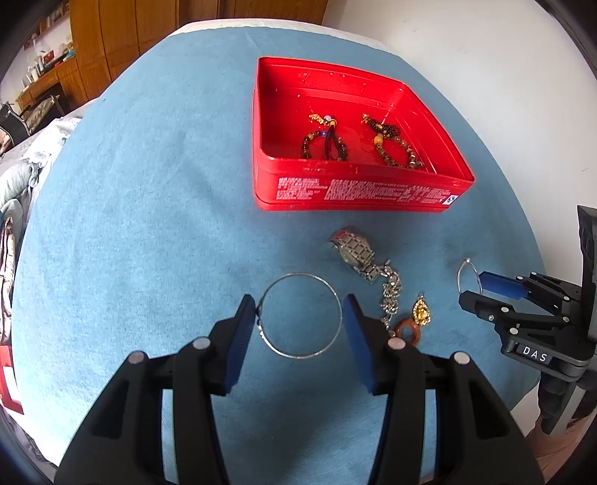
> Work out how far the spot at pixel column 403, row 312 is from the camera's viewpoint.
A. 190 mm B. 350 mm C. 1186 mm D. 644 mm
A.
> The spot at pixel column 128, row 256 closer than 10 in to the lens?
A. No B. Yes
B.
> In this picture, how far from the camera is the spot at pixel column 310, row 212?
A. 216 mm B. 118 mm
A.
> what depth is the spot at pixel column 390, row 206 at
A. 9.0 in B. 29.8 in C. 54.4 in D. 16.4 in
A.
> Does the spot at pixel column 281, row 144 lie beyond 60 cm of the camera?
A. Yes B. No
B.
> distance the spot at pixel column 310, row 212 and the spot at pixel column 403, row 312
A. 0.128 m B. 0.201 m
A.
